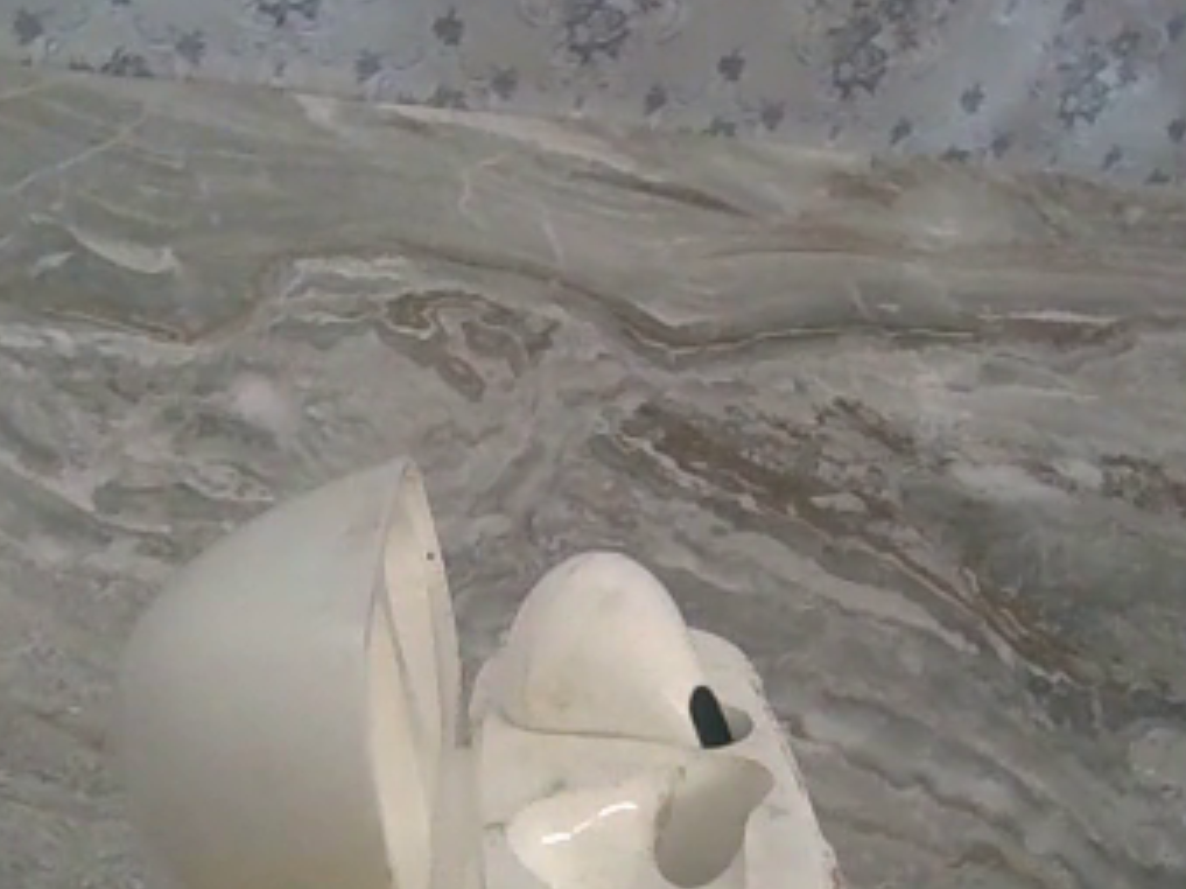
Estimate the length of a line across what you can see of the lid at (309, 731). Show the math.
Real span ≈ 1.8 cm
Opposite edges: (120, 737), (452, 728)
Span in pixels = √((452 - 120)² + (737 - 728)²) = 332 px
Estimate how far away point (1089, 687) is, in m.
0.36
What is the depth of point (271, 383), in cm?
36.1
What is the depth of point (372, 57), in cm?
48.4
